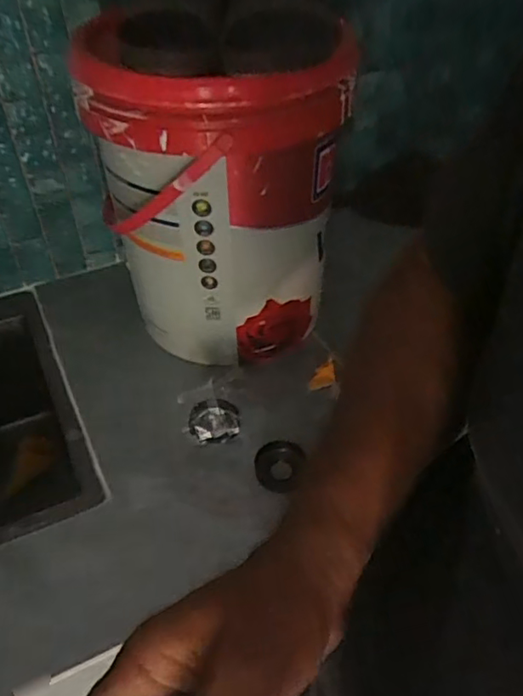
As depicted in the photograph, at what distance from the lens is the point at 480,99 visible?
1157 mm

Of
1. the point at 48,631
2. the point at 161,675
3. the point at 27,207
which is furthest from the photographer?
the point at 27,207

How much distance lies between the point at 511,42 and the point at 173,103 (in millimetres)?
901

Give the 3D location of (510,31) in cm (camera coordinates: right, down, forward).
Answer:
(48.4, -61.4, 113.0)

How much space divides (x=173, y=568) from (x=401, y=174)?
0.856m

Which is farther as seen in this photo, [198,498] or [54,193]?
[54,193]

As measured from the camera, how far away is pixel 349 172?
3.447 ft

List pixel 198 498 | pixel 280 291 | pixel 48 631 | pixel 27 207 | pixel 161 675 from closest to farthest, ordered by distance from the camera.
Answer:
pixel 161 675 → pixel 48 631 → pixel 198 498 → pixel 280 291 → pixel 27 207

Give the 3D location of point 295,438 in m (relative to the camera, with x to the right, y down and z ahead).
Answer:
(0.042, 0.110, 0.711)

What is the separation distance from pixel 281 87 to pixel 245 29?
117 mm

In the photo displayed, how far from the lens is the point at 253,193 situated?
0.627 m

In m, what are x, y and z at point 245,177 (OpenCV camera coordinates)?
(-0.017, -0.176, 0.604)

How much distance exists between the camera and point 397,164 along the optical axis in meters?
1.111

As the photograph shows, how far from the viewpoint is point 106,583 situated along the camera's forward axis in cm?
58.5

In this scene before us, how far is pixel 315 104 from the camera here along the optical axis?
23.14 inches

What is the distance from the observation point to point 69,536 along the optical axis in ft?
2.047

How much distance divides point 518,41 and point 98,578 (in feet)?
3.967

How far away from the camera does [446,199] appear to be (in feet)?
3.980

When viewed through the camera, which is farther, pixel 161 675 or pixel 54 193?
pixel 54 193

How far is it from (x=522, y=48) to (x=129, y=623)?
48.25 inches

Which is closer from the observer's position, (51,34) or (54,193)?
(51,34)

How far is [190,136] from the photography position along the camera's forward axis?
558 millimetres

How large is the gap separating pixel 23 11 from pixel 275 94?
1.240 feet
